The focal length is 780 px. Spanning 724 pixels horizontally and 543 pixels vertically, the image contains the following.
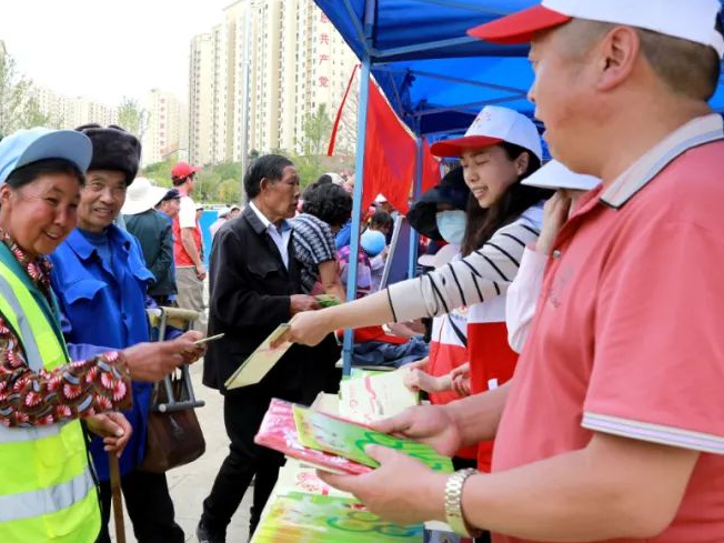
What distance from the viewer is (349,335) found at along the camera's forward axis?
4365 millimetres

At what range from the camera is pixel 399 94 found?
251 inches

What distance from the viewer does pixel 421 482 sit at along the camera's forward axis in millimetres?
1160

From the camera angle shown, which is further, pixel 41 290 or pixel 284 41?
pixel 284 41

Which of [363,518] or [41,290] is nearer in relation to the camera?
[363,518]

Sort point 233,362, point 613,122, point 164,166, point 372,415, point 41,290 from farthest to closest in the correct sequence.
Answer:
point 164,166 → point 233,362 → point 372,415 → point 41,290 → point 613,122

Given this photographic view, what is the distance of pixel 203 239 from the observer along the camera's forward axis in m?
13.4

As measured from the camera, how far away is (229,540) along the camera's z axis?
398 centimetres

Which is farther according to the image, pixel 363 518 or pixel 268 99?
pixel 268 99

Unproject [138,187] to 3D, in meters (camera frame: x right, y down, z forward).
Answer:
(-1.45, -0.55, 4.90)

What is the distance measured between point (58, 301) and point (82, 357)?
206 millimetres

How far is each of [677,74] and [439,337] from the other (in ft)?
6.57

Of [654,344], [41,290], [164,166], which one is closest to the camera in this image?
[654,344]

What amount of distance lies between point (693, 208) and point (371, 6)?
3.38 meters

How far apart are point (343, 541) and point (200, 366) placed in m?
6.73

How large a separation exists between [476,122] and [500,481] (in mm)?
1810

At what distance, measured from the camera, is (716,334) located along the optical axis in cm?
93

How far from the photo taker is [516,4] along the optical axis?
13.9ft

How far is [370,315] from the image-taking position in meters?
2.51

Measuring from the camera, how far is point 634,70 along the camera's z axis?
1.08 meters

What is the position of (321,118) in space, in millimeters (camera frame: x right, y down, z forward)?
(-2156, -8047, 40481)

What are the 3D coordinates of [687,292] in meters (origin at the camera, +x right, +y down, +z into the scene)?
(0.37, 0.02, 0.93)

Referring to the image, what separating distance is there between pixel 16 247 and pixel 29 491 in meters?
0.62
